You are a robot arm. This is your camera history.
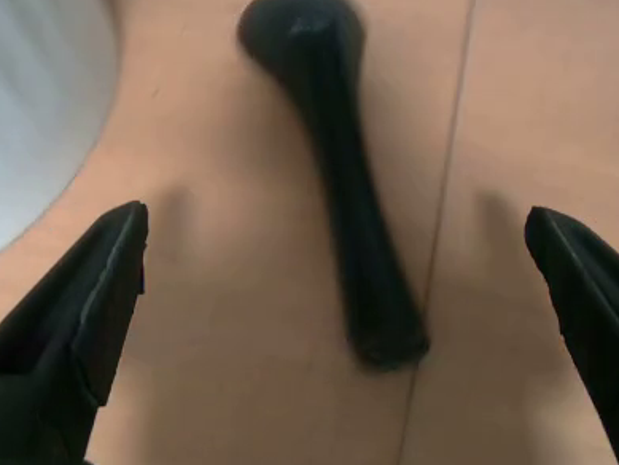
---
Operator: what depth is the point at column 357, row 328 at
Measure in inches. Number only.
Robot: 6.7
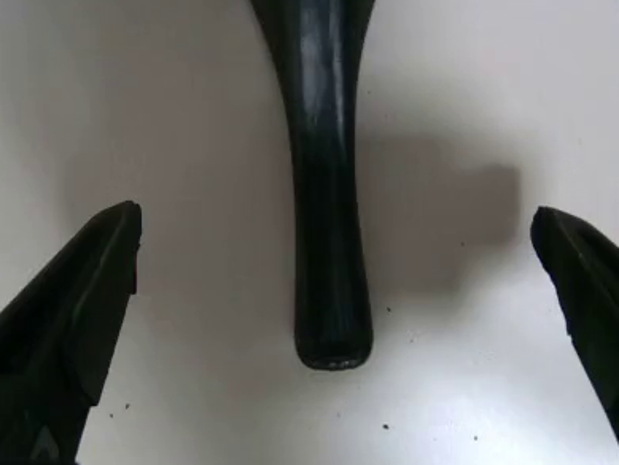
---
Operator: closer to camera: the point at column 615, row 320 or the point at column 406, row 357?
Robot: point at column 615, row 320
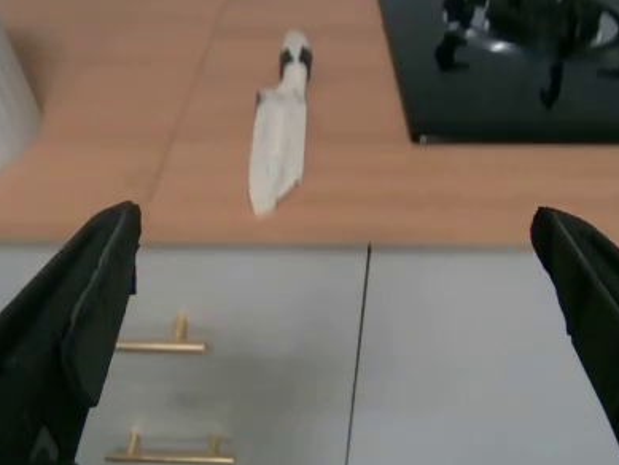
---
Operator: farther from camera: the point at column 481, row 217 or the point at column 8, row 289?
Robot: point at column 8, row 289
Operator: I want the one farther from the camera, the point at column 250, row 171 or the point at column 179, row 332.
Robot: point at column 179, row 332
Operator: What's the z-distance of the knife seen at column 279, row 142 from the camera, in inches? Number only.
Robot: 16.2
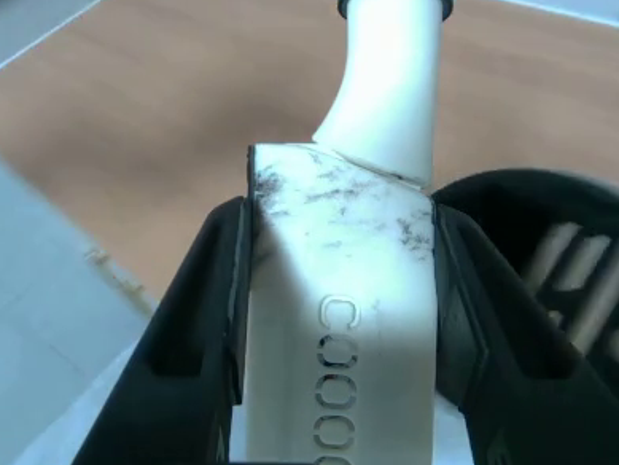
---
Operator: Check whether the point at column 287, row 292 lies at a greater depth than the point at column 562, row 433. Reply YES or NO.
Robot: YES.
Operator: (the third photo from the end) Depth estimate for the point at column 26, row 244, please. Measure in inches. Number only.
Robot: 6.2
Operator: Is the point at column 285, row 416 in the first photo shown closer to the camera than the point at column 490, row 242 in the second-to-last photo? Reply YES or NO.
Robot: YES.
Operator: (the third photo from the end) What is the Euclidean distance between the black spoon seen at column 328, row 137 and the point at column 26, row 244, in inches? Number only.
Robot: 3.8
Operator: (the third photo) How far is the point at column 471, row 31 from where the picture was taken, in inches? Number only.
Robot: 22.7
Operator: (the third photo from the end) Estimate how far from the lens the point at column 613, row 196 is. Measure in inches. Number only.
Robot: 6.1
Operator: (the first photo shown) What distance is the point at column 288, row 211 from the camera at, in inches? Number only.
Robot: 7.7
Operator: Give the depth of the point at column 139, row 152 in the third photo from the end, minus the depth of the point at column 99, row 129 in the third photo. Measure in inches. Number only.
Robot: -11.3
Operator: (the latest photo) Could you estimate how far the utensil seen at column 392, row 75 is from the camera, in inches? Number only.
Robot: 4.9
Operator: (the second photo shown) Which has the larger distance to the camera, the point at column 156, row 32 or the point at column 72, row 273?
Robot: point at column 156, row 32
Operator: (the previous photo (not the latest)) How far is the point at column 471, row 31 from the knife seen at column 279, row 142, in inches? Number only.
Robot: 11.9
